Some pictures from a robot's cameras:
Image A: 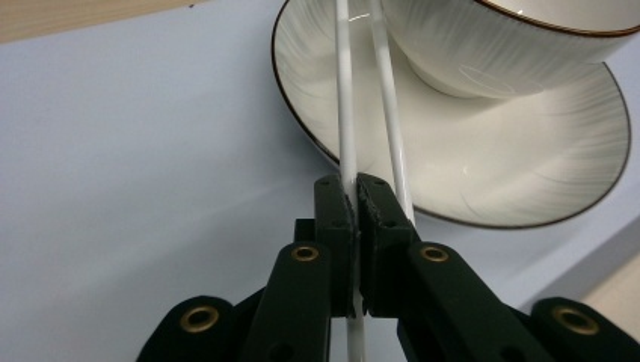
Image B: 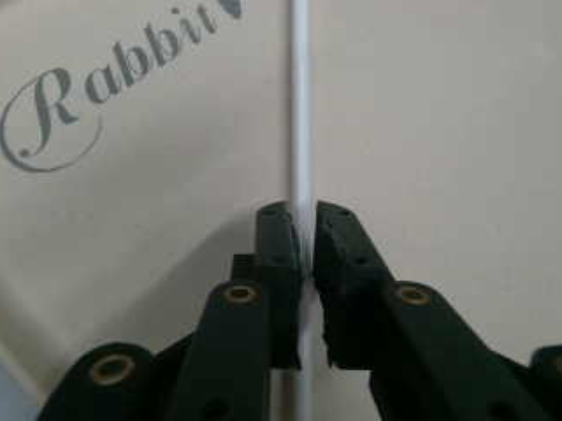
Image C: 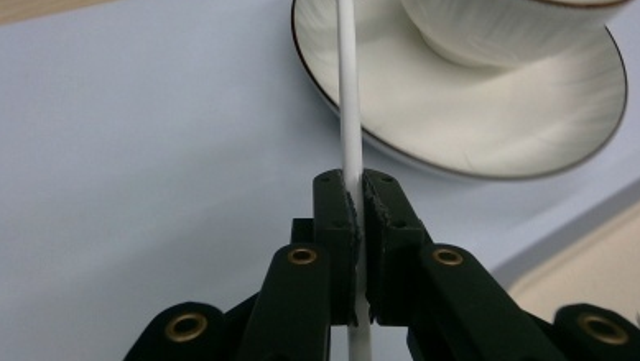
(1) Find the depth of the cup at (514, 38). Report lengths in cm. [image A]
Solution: 11.8
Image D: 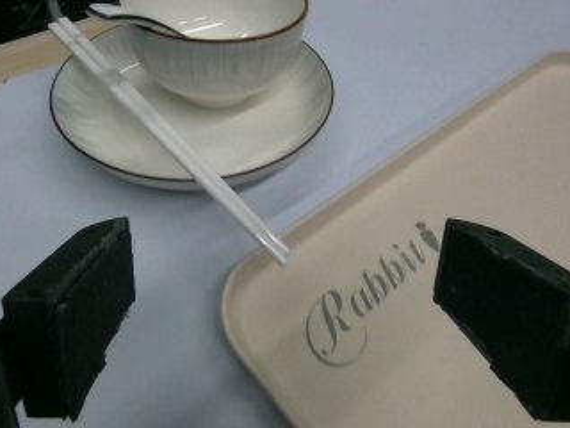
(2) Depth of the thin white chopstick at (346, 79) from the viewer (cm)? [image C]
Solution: 11.6
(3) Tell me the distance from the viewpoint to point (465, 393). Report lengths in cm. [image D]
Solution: 17.9
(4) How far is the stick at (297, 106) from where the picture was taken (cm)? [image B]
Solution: 13.8
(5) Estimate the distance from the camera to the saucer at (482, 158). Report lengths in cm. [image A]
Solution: 16.8
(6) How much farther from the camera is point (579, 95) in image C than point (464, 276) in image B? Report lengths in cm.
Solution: 6.9
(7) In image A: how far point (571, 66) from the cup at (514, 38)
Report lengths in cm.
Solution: 3.1
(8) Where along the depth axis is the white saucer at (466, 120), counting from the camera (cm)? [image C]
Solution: 19.4
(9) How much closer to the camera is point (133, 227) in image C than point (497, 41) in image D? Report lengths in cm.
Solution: 21.5
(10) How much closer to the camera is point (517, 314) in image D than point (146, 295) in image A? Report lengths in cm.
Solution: 5.2
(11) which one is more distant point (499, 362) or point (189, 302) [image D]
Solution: point (189, 302)
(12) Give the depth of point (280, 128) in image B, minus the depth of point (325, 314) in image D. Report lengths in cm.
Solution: -6.0
